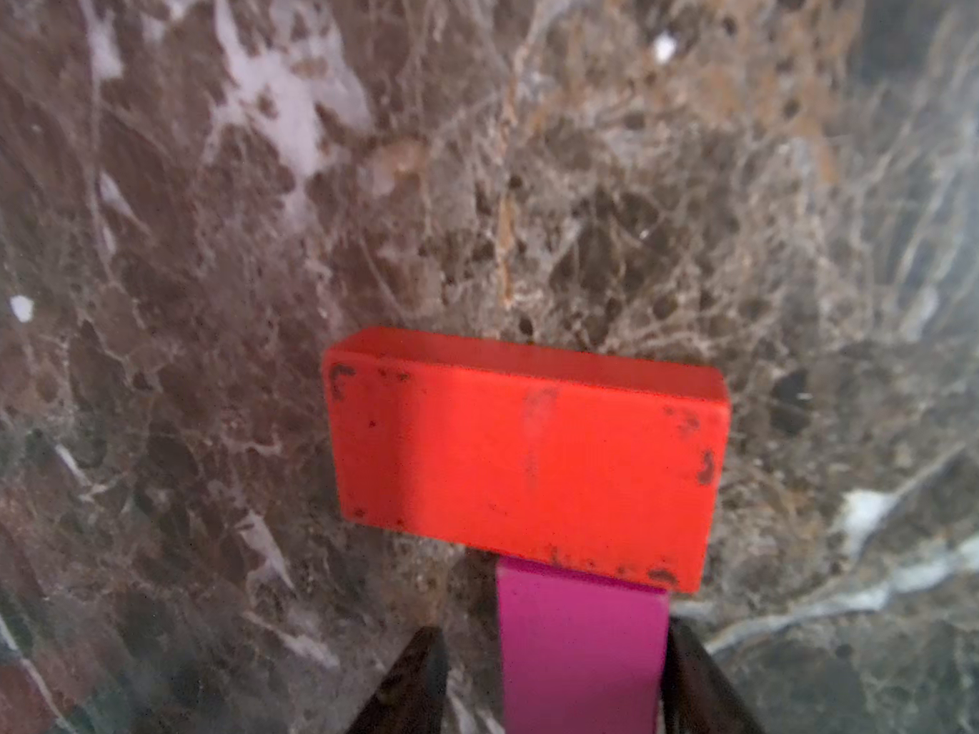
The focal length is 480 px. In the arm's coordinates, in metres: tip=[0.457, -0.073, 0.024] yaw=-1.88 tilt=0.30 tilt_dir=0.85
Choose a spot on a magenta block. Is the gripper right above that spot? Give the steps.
Magenta block: at (583, 690)
Going straight down, the gripper lands at: (551, 650)
Gap right in the image ≈ 0.009 m
Gap up in the image ≈ 0.003 m
Image right, in the arm's axes = (cos(yaw), sin(yaw)) = (cos(-1.88), sin(-1.88)) = (-0.304, -0.953)
Image up, in the arm's axes = (-sin(yaw), cos(yaw)) = (0.953, -0.304)
Move = gap right × image right + gap up × image up = 0.009 × (-0.304, -0.953) + 0.003 × (0.953, -0.304) = (0.000, -0.009) m
Target = tip + move = (0.457, -0.073) + (0.000, -0.009) = (0.457, -0.082) m
Length of the move = √(0.000² + (-0.009)²) = 0.009 m
Lined up (within 0.02 m)? 0.009 < 0.02, so yes
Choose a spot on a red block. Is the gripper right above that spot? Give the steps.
Red block: at (523, 461)
Going straight down, the gripper lands at: (551, 650)
Gap right in the image ≈ -0.001 m
Gap up in the image ≈ 0.044 m
Image right, in the arm's axes = (cos(yaw), sin(yaw)) = (cos(-1.88), sin(-1.88)) = (-0.304, -0.953)
Image up, in the arm's axes = (-sin(yaw), cos(yaw)) = (0.953, -0.304)
Move = gap right × image right + gap up × image up = -0.001 × (-0.304, -0.953) + 0.044 × (0.953, -0.304) = (0.042, -0.012) m
Target = tip + move = (0.457, -0.073) + (0.042, -0.012) = (0.499, -0.085) m
Length of the move = √(0.042² + (-0.012)²) = 0.044 m
Lined up (within 0.02 m)? 0.044 ≥ 0.02, so no
